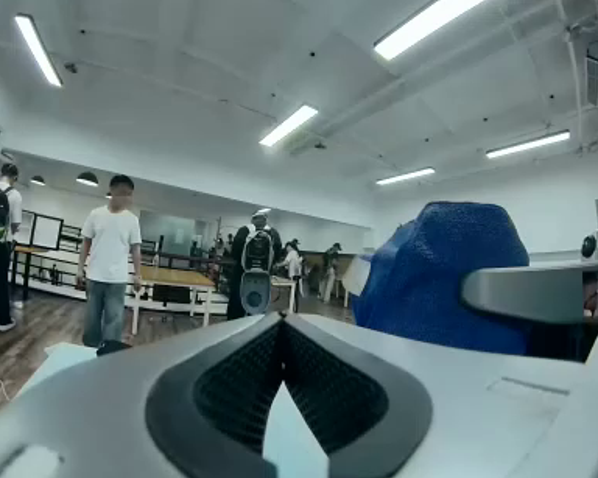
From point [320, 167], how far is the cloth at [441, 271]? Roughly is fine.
The segment joining point [320, 167] and the cloth at [441, 271] has a length of 5.3 meters.
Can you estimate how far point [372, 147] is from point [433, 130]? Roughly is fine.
The segment joining point [433, 130] and point [372, 147] has a length of 1.2 meters.
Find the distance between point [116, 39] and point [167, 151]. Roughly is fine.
In the real scene, point [116, 39] and point [167, 151] are separated by 1.9 meters, point to point.
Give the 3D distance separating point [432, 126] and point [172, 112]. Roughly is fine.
A string stretched from point [432, 126] to point [172, 112] would measure 4.4 meters.
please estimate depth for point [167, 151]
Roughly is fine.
Point [167, 151] appears at a camera distance of 3.4 meters.
